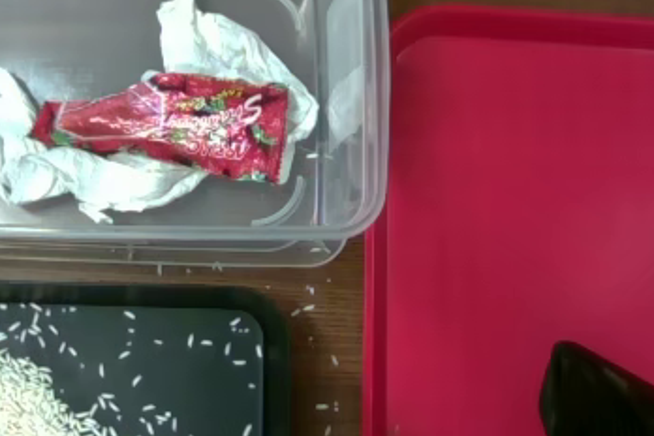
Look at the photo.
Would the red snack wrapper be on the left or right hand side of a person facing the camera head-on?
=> right
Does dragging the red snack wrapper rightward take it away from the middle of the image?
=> no
